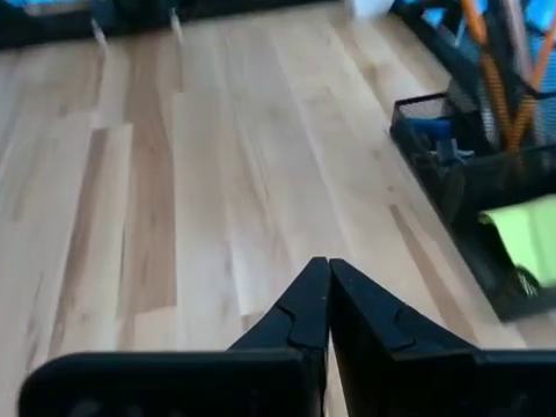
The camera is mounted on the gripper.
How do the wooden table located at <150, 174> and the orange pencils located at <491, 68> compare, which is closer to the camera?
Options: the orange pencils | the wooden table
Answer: the orange pencils
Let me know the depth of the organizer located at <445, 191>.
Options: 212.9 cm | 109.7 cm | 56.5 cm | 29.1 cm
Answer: 29.1 cm
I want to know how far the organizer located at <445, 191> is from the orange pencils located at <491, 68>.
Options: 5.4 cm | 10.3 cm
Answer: 10.3 cm
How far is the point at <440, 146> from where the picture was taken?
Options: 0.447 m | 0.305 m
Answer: 0.305 m
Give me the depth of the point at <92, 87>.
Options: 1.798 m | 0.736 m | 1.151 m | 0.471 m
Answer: 0.471 m
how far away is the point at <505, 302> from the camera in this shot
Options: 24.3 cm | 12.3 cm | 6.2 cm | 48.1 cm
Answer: 24.3 cm
